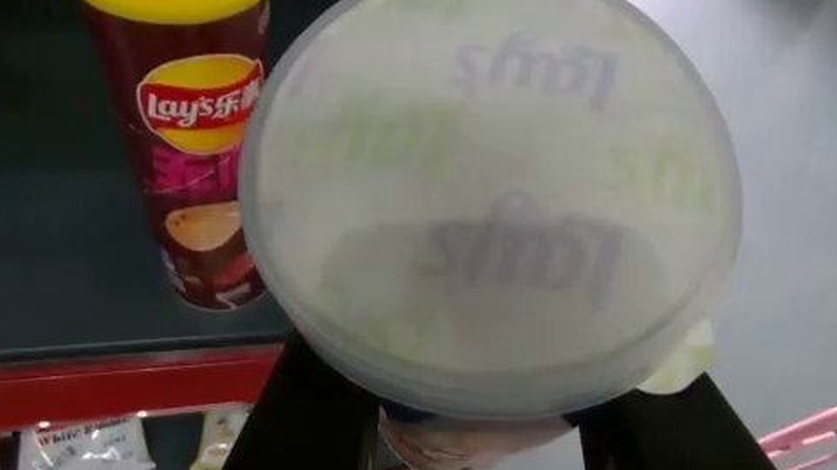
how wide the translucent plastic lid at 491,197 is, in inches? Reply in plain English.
The physical width of the translucent plastic lid at 491,197 comes out to 2.6 in.

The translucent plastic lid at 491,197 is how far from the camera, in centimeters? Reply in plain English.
The distance from the camera to the translucent plastic lid at 491,197 is 7.2 cm.

